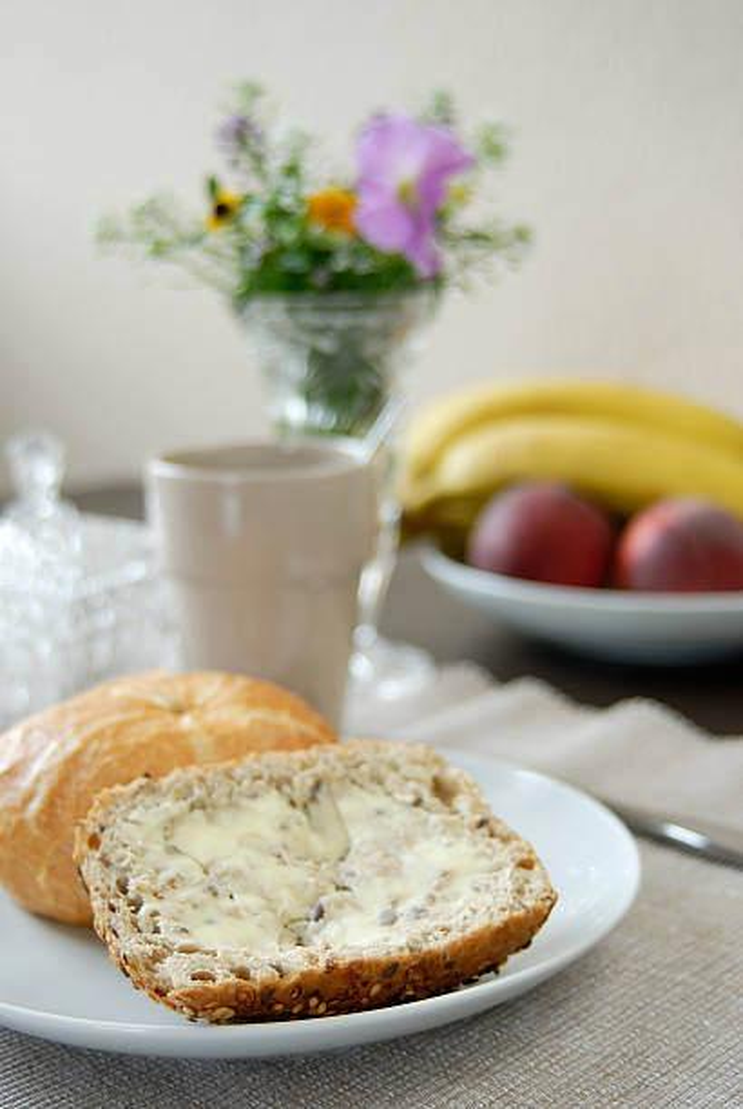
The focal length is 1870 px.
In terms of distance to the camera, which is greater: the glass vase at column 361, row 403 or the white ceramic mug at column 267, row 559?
It's the glass vase.
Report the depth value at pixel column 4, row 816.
Roughly 49.1 centimetres from the viewpoint.
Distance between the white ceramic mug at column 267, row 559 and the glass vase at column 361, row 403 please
My estimate is 12.9 centimetres.
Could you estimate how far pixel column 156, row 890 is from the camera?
About 46.3 centimetres.
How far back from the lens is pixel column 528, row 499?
About 75.7 centimetres.
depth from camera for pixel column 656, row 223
The depth is 100.3 centimetres.
